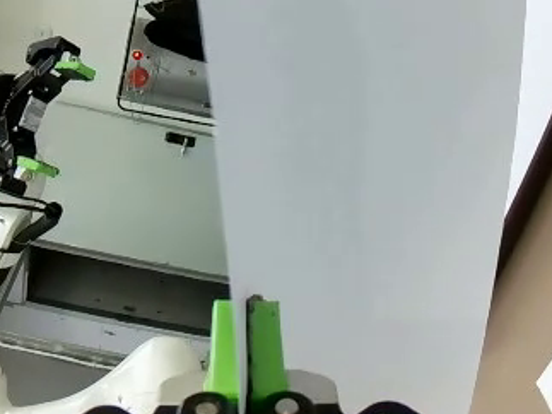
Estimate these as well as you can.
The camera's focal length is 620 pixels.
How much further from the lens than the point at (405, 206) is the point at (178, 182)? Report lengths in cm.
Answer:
466 cm
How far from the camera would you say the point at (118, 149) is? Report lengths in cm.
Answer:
468 cm
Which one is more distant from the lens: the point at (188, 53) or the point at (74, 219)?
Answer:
the point at (74, 219)
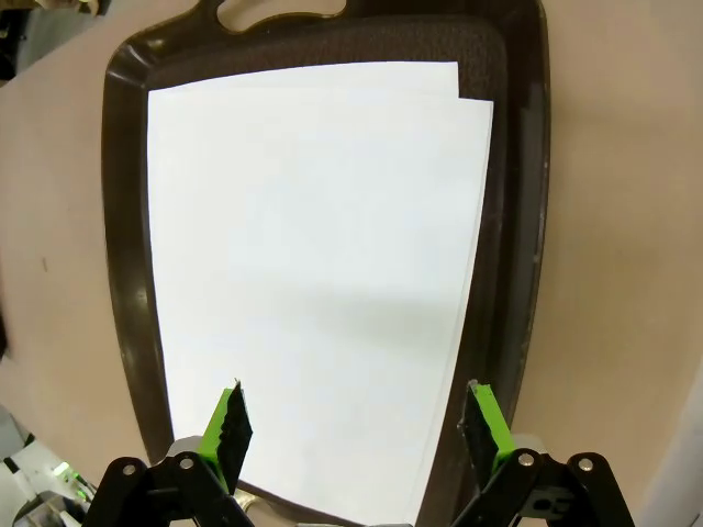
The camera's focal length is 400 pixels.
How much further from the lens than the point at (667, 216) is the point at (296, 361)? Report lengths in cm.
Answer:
9 cm
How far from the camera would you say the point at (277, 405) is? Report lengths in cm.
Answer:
26 cm
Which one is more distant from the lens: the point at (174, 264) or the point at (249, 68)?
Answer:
the point at (174, 264)
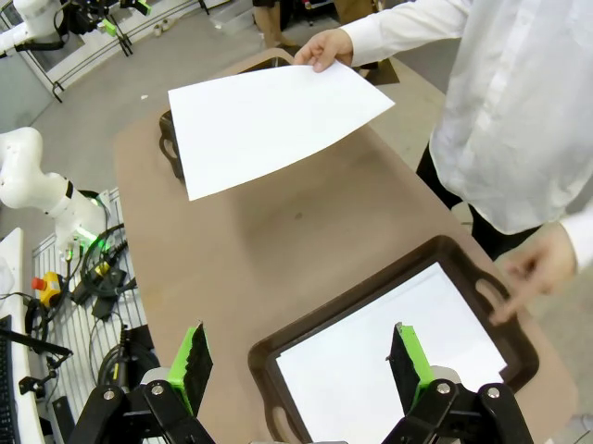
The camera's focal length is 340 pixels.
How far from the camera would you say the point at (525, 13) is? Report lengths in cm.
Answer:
30 cm
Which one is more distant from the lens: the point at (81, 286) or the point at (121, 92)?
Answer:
the point at (121, 92)
